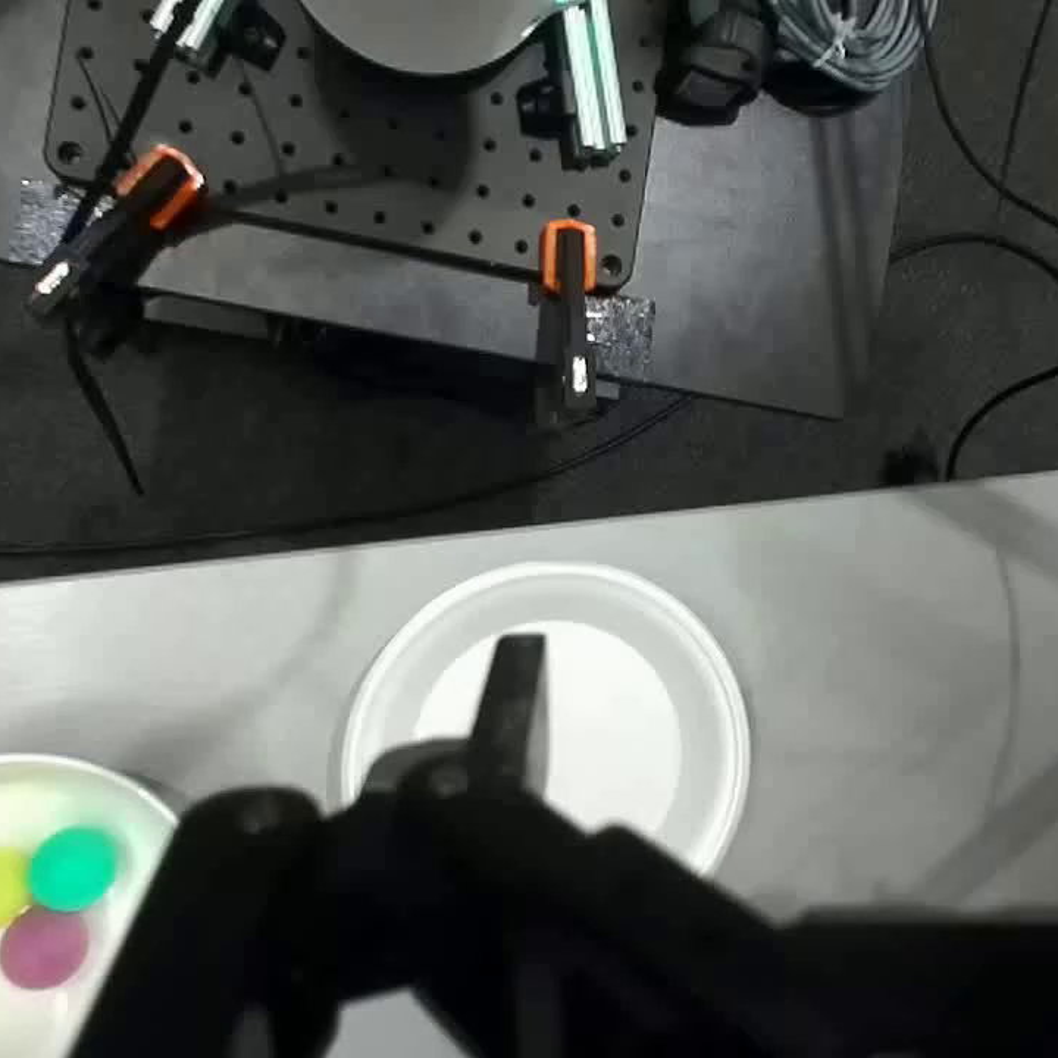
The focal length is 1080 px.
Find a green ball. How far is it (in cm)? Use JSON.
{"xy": [74, 861], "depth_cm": 51.5}
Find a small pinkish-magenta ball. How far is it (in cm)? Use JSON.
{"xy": [49, 938], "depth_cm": 51.6}
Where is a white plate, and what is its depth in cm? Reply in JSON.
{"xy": [650, 729], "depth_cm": 61.6}
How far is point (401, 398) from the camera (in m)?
1.364
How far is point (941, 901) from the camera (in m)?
0.669
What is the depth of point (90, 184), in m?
0.534
